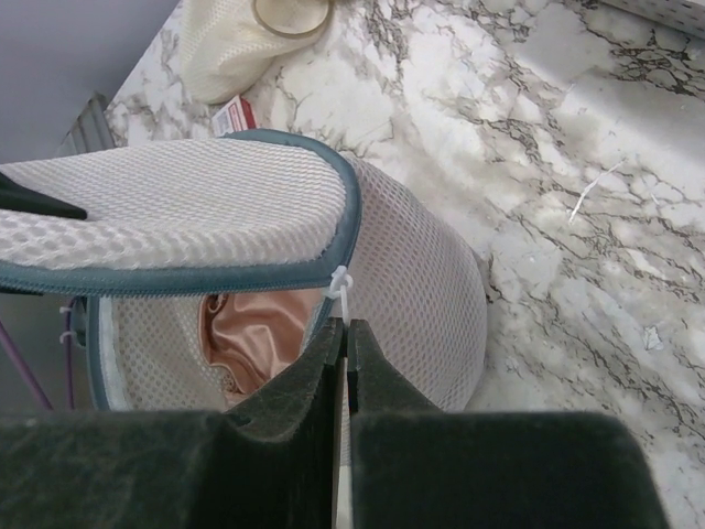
* **the spot at (127,198) z-depth (cm):** 15.4
* **the spot at (266,454) depth estimate (cm):** 4.2
* **3D dist the spot at (143,97) to the spot at (136,72) (cm):** 5.4
* **viewer distance to the spot at (136,72) (cm):** 60.5
* **the spot at (660,309) depth (from camera) (cm):** 22.0
